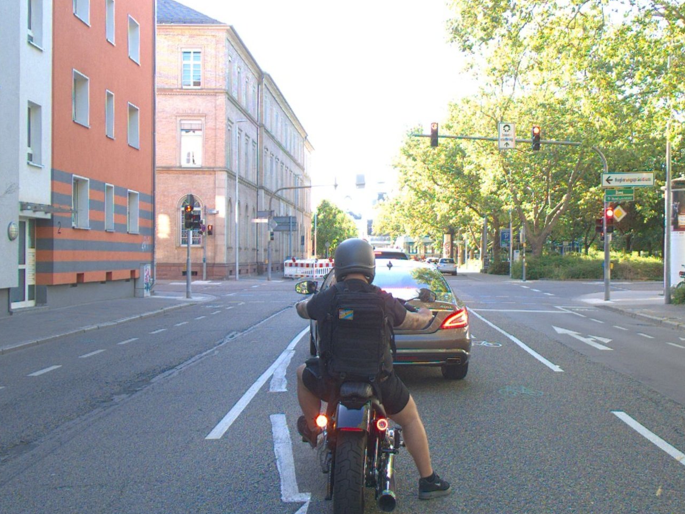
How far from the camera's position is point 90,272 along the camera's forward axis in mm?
25068

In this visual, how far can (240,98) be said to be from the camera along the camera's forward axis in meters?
54.1

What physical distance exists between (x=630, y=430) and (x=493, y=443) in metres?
1.39

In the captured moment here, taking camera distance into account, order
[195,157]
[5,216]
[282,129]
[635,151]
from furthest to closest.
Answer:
[282,129]
[195,157]
[635,151]
[5,216]

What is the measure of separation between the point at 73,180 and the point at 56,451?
17560 mm

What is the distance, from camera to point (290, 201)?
79816mm

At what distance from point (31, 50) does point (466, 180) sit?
50819 mm

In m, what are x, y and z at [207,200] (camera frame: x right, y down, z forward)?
(-7.55, -3.06, 48.77)

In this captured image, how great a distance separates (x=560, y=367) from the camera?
38.5ft

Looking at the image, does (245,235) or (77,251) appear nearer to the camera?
(77,251)

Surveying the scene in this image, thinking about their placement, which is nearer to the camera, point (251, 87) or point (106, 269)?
point (106, 269)

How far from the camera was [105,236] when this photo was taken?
26.4 meters

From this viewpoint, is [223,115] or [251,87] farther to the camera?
[251,87]

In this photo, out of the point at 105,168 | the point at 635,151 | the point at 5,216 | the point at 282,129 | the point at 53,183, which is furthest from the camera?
the point at 282,129

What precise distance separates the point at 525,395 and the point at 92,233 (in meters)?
18.4

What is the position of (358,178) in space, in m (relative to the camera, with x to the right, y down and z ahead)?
(1.01, -4.54, 52.03)

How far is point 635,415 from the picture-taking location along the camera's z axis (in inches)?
326

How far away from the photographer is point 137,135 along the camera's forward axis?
2998 cm

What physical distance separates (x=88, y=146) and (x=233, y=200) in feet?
87.7

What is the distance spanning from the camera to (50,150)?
22.3m

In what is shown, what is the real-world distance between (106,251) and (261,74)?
35.8 m

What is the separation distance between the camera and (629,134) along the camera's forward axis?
161 ft

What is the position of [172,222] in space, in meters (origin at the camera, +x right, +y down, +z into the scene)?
(-9.47, -1.83, 48.86)
